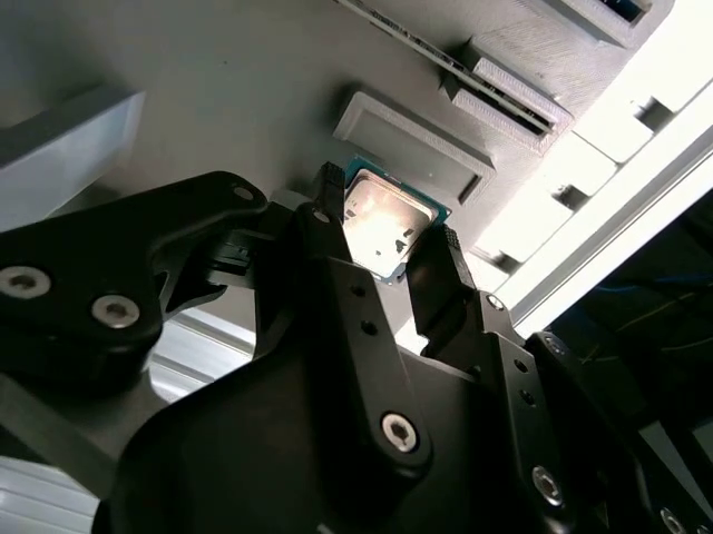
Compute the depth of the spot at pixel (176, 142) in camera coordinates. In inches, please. about 6.7 inches
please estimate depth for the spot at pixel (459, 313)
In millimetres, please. about 128 millimetres
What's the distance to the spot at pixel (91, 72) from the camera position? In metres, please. about 0.156 metres
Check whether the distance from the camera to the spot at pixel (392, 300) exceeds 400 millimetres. no
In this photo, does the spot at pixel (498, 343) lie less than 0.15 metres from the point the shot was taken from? yes
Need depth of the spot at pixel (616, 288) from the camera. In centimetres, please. about 115.7 centimetres
